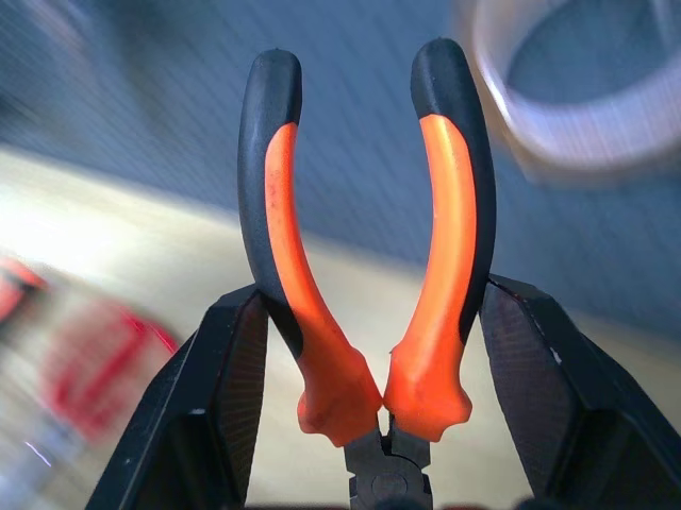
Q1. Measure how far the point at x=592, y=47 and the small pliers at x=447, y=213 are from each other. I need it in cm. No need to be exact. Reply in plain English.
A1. 14 centimeters

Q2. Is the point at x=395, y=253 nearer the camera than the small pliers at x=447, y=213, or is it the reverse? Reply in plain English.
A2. The small pliers at x=447, y=213, I think.

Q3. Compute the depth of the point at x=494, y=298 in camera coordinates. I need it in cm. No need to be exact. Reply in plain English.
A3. Around 9 centimeters.

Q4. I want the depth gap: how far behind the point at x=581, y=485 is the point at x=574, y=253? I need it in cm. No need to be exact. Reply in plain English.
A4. 19 centimeters farther.

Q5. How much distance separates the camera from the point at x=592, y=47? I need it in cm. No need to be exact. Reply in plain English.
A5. Roughly 17 centimeters from the viewpoint.

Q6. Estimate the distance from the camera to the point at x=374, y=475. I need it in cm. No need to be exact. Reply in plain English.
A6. Maybe 9 centimeters.

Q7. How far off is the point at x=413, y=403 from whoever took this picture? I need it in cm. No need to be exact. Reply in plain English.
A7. About 9 centimeters from the camera.

